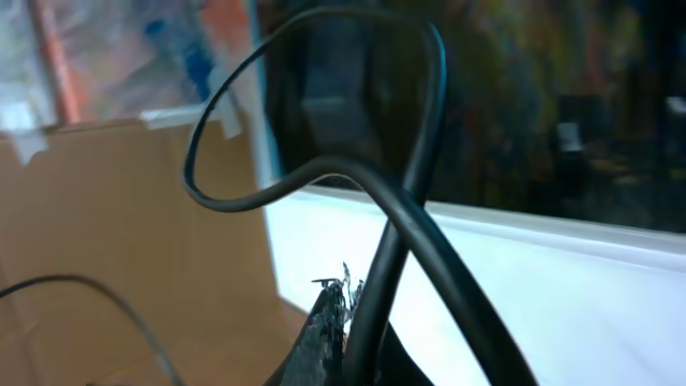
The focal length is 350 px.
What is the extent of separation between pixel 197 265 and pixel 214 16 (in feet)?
2.321

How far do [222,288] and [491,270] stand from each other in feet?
2.605

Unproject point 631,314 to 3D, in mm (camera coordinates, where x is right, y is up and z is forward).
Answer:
(350, -148, 412)

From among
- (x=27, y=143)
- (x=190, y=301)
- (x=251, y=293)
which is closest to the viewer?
(x=27, y=143)

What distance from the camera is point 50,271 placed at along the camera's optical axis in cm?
78.4

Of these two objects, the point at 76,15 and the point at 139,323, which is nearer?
the point at 76,15

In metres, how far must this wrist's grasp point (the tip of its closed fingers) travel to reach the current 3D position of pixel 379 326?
0.031

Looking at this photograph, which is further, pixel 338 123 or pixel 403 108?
pixel 338 123

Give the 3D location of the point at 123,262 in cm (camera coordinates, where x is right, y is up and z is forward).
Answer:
(-54.8, -18.0, 87.6)

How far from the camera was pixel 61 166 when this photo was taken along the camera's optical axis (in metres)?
0.785

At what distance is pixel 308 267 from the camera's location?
0.987 metres

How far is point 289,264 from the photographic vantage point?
106.2cm

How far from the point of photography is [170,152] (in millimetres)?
927

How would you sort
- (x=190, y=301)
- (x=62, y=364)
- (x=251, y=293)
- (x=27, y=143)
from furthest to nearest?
(x=251, y=293), (x=190, y=301), (x=62, y=364), (x=27, y=143)

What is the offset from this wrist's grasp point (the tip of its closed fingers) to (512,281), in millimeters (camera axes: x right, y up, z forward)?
(259, -100, 422)

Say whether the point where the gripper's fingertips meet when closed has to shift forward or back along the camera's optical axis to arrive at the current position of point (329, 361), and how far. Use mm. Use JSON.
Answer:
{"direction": "back", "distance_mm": 36}

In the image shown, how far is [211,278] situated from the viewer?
1021mm

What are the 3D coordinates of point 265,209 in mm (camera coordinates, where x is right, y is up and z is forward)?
(-239, -59, 1118)

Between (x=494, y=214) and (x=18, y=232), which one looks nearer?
(x=494, y=214)

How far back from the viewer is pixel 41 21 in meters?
0.750

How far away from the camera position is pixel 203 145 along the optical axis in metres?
0.979

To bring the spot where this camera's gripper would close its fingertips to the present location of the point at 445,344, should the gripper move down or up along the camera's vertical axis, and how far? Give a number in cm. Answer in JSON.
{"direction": "down", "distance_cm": 24.9}

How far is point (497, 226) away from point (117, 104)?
88.9 cm

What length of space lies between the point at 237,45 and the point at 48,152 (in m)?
0.552

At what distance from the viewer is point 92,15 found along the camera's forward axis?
0.803 meters

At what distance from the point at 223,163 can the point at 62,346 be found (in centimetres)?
58.3

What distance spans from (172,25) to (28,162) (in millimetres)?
471
